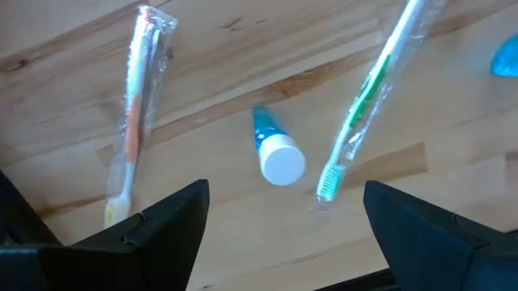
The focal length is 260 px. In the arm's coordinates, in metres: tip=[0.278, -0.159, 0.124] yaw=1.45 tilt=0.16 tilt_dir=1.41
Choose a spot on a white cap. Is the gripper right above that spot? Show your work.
White cap: at (275, 155)
Going straight down, the gripper lands at: (273, 168)
Error right in the image ~ 0.001 m
Error up in the image ~ 0.006 m
Image right, in the arm's axes = (cos(yaw), sin(yaw)) = (cos(1.45), sin(1.45)) = (0.121, 0.993)
Image up, in the arm's axes = (-sin(yaw), cos(yaw)) = (-0.993, 0.121)
Move = error right * image right + error up * image up = 0.001 * (0.121, 0.993) + 0.006 * (-0.993, 0.121) = (-0.006, 0.002) m
Goal = tip + move = (0.278, -0.159) + (-0.006, 0.002) = (0.272, -0.157) m
Distance to move = sqrt((-0.006)**2 + 0.002**2) = 0.006 m
Lined up (within 0.02 m)? 0.006 < 0.02, so yes
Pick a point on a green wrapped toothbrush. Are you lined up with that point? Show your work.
Green wrapped toothbrush: at (368, 96)
Going straight down, the gripper lands at: (273, 168)
Error right in the image ~ 0.091 m
Error up in the image ~ 0.022 m
Image right, in the arm's axes = (cos(yaw), sin(yaw)) = (cos(1.45), sin(1.45)) = (0.121, 0.993)
Image up, in the arm's axes = (-sin(yaw), cos(yaw)) = (-0.993, 0.121)
Move = error right * image right + error up * image up = 0.091 * (0.121, 0.993) + 0.022 * (-0.993, 0.121) = (-0.011, 0.093) m
Goal = tip + move = (0.278, -0.159) + (-0.011, 0.093) = (0.267, -0.066) m
Distance to move = sqrt((-0.011)**2 + 0.093**2) = 0.094 m
Lined up (within 0.02 m)? 0.094 >= 0.02, so no
